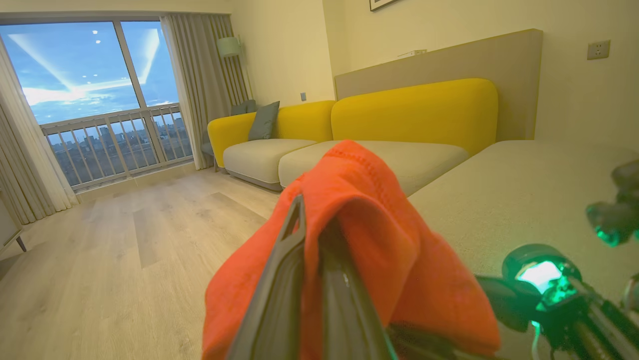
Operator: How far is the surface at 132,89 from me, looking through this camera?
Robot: 10.5 ft.
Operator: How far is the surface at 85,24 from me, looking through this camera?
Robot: 9.2 ft.
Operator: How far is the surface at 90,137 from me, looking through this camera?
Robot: 9.6 ft.
